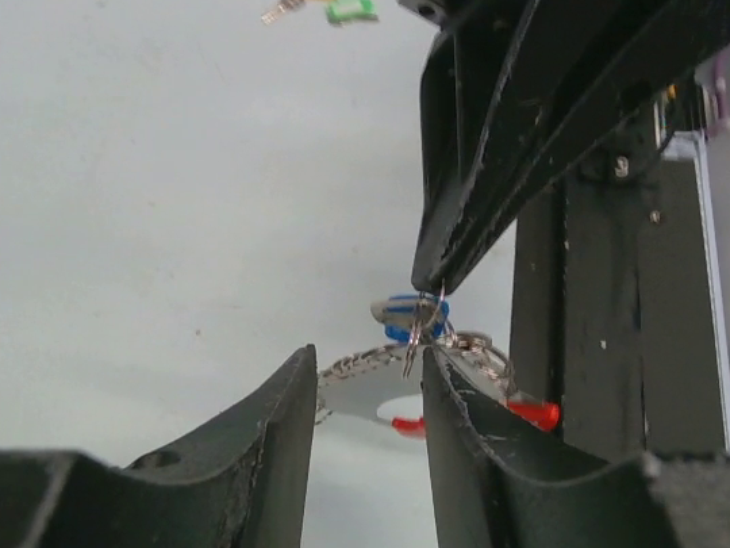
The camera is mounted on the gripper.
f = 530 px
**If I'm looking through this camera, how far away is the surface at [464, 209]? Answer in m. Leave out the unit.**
0.168

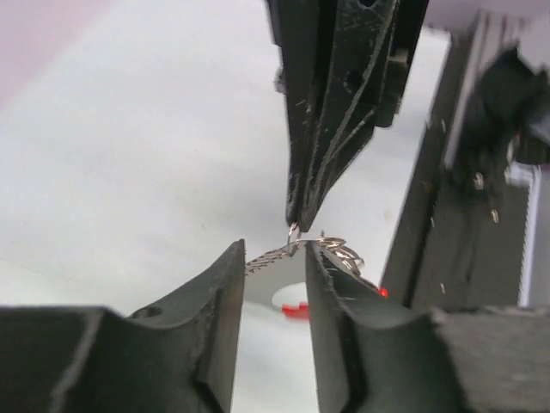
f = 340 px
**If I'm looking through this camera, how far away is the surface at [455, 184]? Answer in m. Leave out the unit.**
0.473

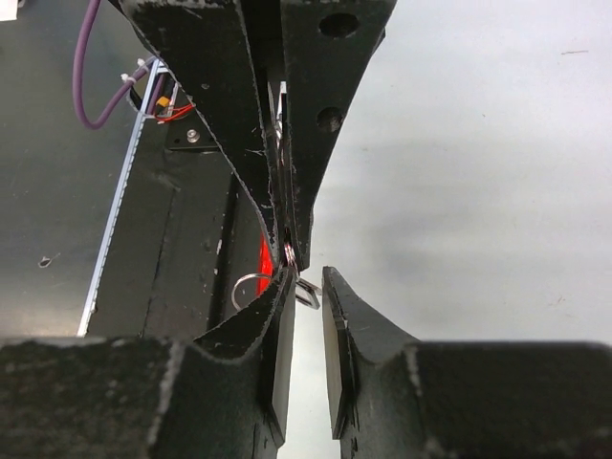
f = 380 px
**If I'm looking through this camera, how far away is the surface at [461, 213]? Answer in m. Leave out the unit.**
0.340

